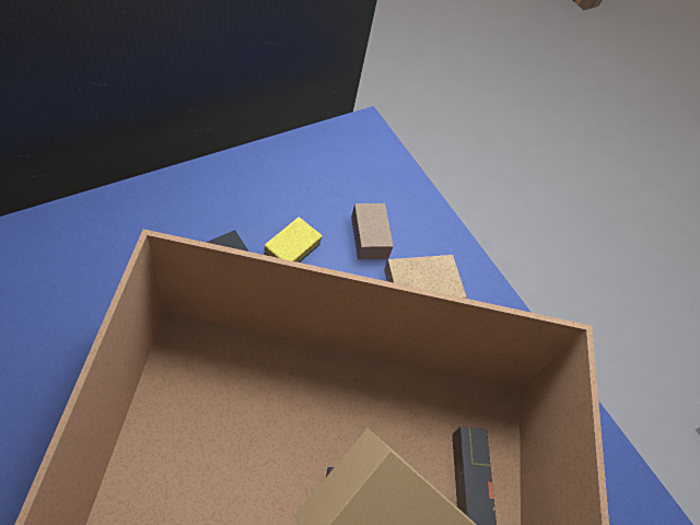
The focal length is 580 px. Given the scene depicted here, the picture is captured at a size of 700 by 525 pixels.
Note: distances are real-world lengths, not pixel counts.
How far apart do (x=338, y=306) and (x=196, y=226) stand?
1.151ft

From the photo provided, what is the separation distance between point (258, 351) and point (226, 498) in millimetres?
222

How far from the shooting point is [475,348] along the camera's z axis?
2.839 feet

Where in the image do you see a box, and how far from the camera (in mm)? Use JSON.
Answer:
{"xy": [372, 231], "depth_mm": 1030}

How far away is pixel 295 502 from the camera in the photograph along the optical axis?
31.75 inches

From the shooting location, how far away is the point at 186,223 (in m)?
1.027

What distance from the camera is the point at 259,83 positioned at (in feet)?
3.780

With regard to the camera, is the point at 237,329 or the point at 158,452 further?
the point at 237,329

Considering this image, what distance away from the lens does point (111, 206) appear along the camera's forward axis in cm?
102.2

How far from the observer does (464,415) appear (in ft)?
3.005

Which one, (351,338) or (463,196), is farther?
(463,196)

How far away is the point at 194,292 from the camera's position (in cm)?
85.8

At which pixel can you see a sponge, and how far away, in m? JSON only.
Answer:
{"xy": [293, 242], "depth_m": 1.006}

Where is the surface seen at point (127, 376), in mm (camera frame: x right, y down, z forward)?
(-310, 159, 793)

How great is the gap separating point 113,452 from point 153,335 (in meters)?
0.179

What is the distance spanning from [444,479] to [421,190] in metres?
0.544

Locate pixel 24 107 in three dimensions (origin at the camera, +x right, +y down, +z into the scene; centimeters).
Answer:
(-53.3, -25.4, 92.5)

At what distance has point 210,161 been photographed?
111.2 cm
